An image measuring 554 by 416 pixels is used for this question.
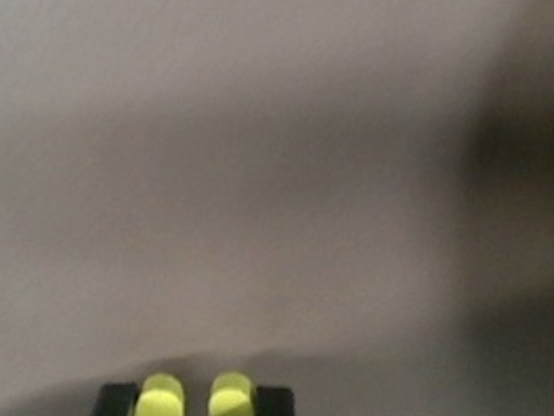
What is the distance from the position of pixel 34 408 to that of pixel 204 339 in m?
0.039

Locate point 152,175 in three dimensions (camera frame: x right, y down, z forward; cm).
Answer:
(-2.6, -0.7, 16.9)

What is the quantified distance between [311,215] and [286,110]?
0.076ft

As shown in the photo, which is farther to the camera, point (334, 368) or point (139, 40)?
point (334, 368)

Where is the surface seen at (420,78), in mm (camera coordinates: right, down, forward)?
(30, -28, 172)

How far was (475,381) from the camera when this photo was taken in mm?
187

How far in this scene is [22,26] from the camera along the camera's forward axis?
159mm

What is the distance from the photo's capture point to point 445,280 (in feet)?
0.596

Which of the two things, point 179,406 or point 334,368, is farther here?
point 334,368

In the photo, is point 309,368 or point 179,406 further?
point 309,368

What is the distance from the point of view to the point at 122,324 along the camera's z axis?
17.4cm

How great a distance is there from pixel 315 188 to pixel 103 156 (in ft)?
0.147

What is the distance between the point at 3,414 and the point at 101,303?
32 millimetres

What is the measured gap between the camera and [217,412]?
0.527 ft

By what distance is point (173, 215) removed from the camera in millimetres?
171

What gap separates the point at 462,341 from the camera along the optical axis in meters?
0.185

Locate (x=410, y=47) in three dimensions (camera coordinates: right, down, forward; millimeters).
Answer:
(28, -34, 170)

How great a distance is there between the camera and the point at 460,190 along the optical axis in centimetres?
17.8

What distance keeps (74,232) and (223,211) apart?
31mm

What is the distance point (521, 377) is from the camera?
189 millimetres
